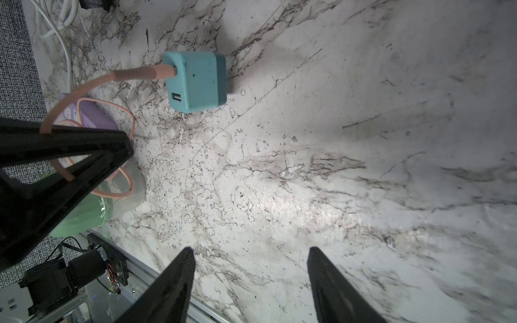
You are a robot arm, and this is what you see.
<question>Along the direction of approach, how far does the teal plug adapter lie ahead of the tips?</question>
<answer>0.090 metres.</answer>
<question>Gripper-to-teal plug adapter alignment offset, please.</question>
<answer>Left 0.046 metres, up 0.068 metres.</answer>
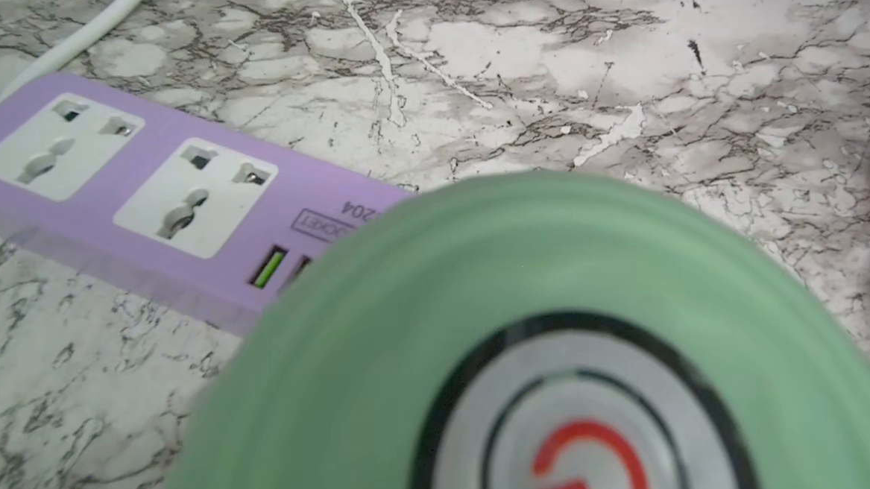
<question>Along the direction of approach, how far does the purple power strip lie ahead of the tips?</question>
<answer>0.067 metres.</answer>
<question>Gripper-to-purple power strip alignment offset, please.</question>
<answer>Left 0.057 metres, up 0.018 metres.</answer>
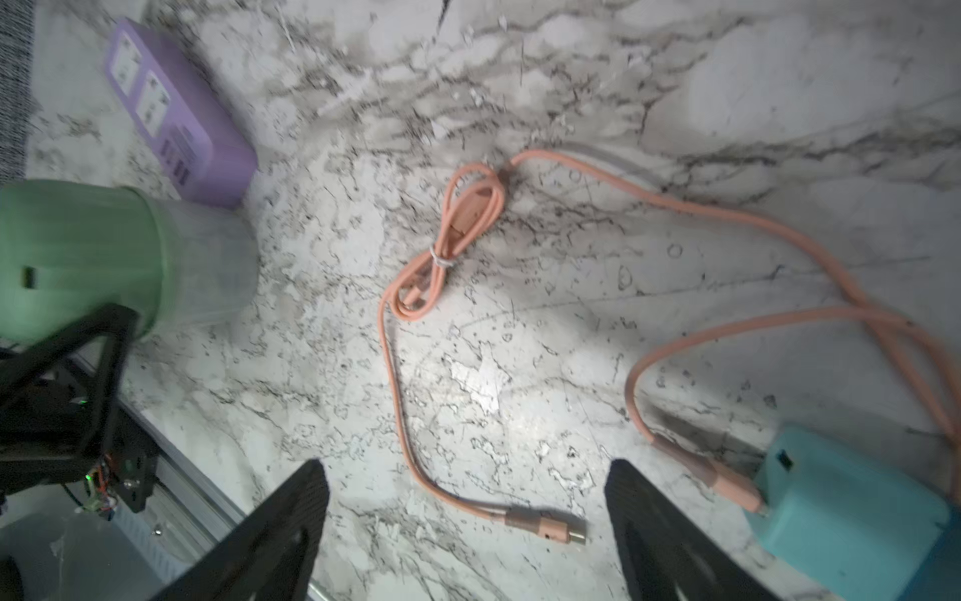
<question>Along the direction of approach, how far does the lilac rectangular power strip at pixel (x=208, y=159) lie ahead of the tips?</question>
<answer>0.175 metres.</answer>
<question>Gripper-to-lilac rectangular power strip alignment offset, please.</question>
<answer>Left 0.177 metres, up 0.061 metres.</answer>
